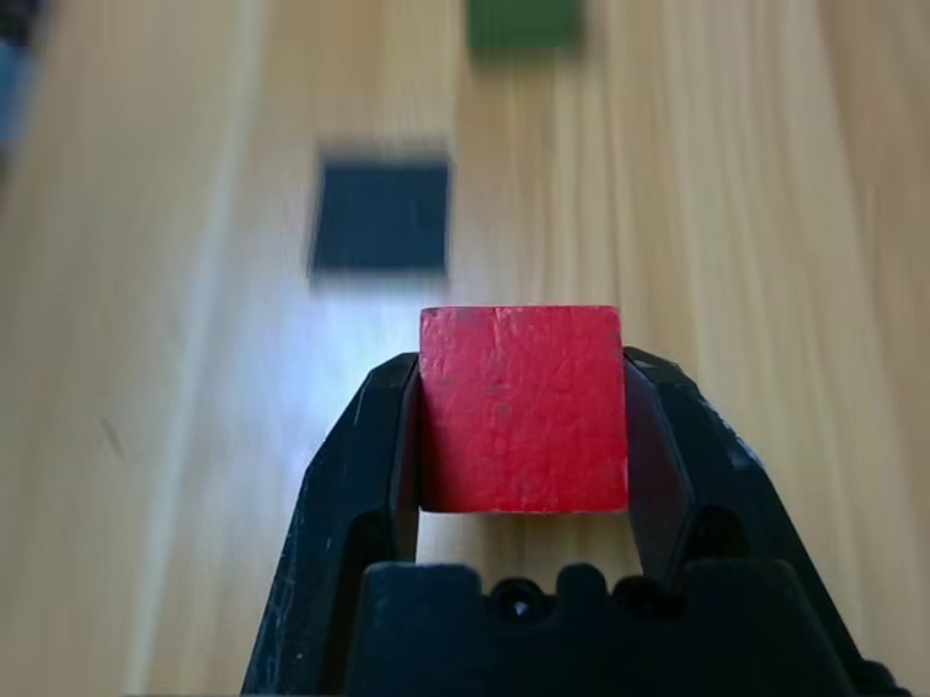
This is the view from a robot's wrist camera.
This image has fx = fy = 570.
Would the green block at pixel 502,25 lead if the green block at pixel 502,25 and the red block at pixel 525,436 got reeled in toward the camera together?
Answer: No.
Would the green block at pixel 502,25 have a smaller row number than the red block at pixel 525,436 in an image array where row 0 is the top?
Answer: Yes.
